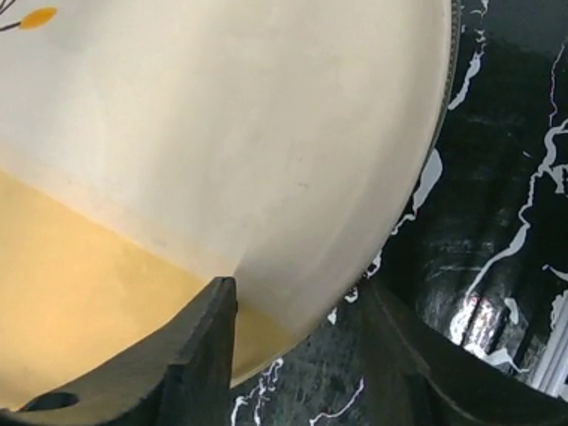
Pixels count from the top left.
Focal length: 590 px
i need the depth for the point at (443, 90)
Give it in cm. Leave out the unit.
13.8
Need to know if the point at (278, 238) is further from the camera than the point at (479, 53). Reply YES or NO.
NO
What's the distance to the point at (317, 20) from the camera position? Give it in cm. Leave out the unit.
15.6
Please report the distance between the lens and the point at (47, 410). Give it in cm. Leave out the unit.
7.1
Am I right that the point at (474, 217) is closer to the camera than the point at (408, 126), or not? Reply YES or NO.
NO
